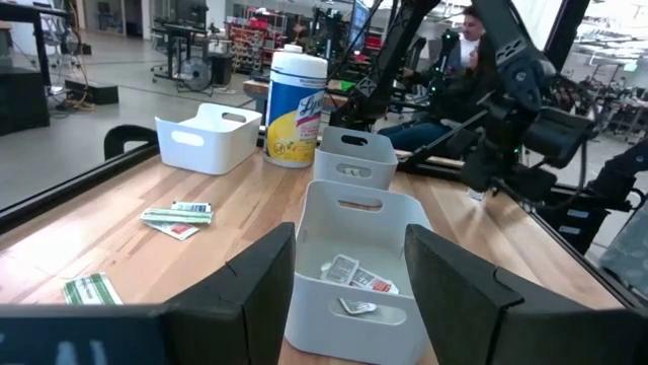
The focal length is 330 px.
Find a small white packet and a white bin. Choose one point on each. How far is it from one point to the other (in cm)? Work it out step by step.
Small white packet: pixel (178, 229), depth ~ 43.0 cm
White bin: pixel (208, 142), depth ~ 58.4 cm
Offset in the image plane ~ 13.6 cm
Depth offset = 58.4 - 43.0 = 15.4 cm
Distance = sqrt(offset in the image plane**2 + depth offset**2) = sqrt(13.6**2 + 15.4**2) = 20.5 cm
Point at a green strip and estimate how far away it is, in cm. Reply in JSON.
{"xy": [95, 278], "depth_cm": 32.4}
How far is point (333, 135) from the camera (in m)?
0.73
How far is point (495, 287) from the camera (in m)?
0.07
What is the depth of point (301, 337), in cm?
27.9
